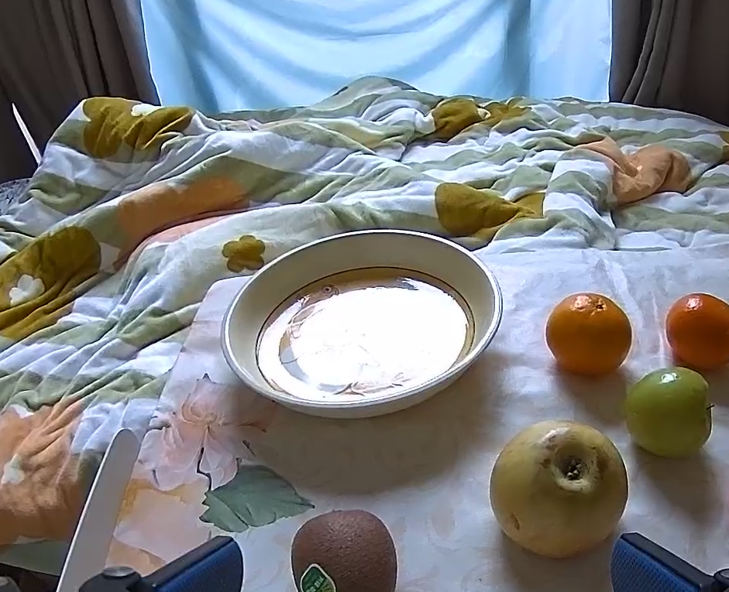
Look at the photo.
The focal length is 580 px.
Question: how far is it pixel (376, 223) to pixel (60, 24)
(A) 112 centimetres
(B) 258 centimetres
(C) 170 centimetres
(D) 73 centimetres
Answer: (A) 112 centimetres

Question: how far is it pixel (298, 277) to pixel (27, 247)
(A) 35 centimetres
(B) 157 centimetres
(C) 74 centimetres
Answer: (C) 74 centimetres

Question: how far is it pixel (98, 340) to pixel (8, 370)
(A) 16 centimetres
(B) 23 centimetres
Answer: (A) 16 centimetres

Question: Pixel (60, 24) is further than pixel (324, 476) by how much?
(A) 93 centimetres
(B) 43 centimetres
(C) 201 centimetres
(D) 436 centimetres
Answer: (A) 93 centimetres

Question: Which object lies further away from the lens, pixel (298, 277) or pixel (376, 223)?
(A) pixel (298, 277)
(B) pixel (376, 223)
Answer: (B) pixel (376, 223)

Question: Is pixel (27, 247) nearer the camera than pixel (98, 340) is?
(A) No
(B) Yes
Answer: (A) No

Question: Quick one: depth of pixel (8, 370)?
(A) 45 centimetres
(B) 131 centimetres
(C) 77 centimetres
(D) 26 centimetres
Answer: (C) 77 centimetres

